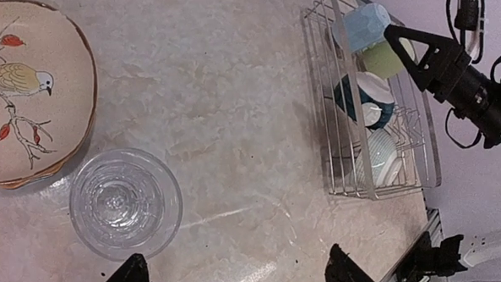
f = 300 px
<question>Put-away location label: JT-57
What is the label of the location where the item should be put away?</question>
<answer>JT-57</answer>
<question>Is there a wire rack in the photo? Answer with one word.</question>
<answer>Yes</answer>
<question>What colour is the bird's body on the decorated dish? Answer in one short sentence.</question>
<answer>The bird's body is mostly yellow.</answer>
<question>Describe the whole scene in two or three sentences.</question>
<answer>A mottled, light stone-like surface is seen from above, with a clear glass container and part of a decorated round dish on the left. On the right, a metal wire rack holds several cups or bowls. Black parts, probably belonging to the gripper, show at the edges of the view.</answer>
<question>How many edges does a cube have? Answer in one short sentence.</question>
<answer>A cube has twelve edges.</answer>
<question>Question for the scene: gripper goes 10 cm ahead in its facing direction — is the tumbler located at [125, 203] still beyond it? Reply YES or NO.</question>
<answer>YES.</answer>
